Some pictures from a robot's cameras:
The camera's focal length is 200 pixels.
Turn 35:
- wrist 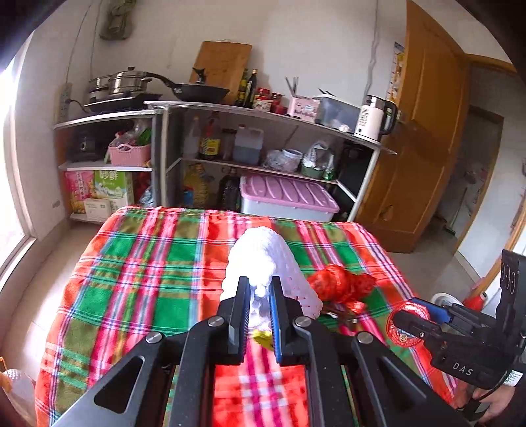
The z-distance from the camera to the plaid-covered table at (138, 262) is 10.0 inches.
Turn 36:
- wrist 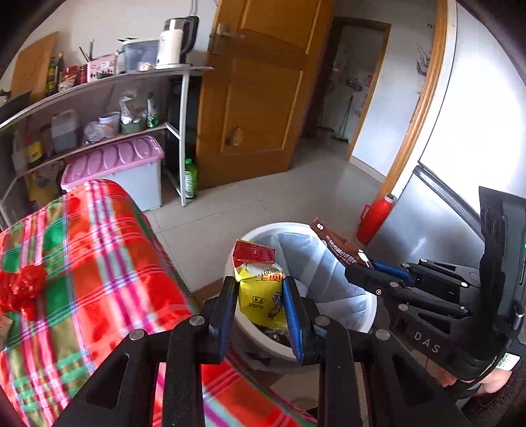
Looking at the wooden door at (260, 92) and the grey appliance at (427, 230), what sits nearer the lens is the grey appliance.
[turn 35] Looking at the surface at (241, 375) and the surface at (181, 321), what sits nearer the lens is the surface at (241, 375).
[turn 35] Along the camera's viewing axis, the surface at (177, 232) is 12.9 inches out.
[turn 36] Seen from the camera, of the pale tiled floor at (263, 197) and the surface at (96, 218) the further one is the pale tiled floor at (263, 197).
